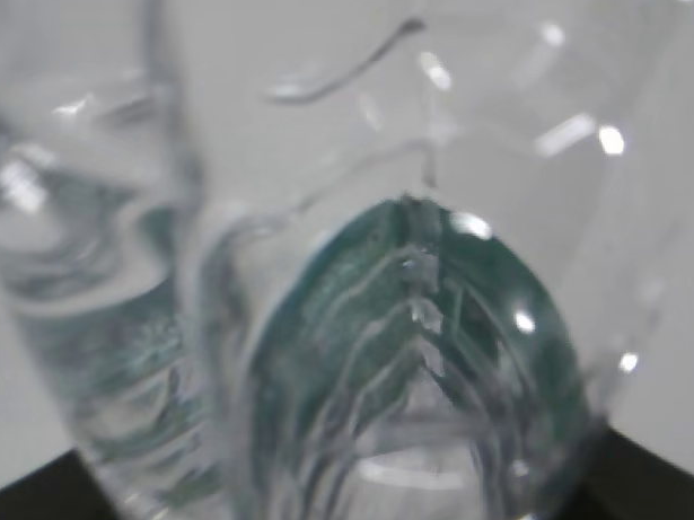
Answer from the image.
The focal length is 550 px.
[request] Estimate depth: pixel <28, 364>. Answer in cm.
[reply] The distance from the camera to pixel <28, 364> is 26.2cm.
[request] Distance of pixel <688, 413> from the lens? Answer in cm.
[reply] The depth of pixel <688, 413> is 25.1cm.
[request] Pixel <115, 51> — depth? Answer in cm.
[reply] Pixel <115, 51> appears at a camera distance of 25.7cm.
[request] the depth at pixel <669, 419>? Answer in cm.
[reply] From the viewpoint of this photo, pixel <669, 419> is 25.3cm away.
